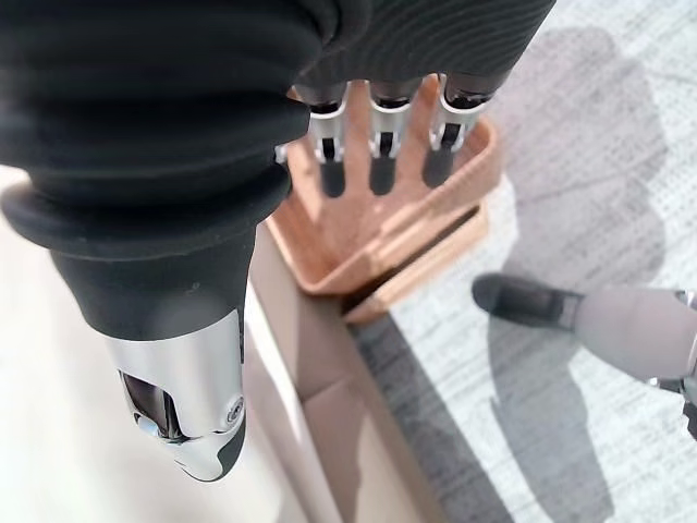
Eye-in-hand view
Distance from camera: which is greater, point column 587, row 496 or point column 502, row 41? point column 587, row 496
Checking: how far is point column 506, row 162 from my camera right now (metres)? approximately 0.622 meters
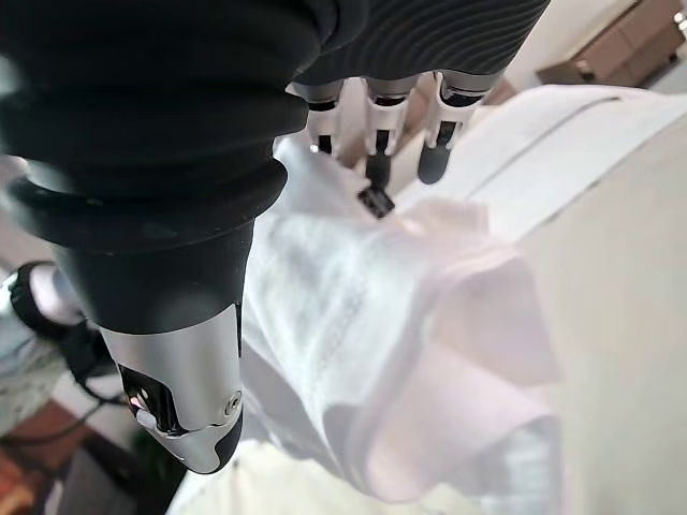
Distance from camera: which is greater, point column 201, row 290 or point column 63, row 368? point column 63, row 368
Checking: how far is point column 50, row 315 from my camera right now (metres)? approximately 0.228 meters
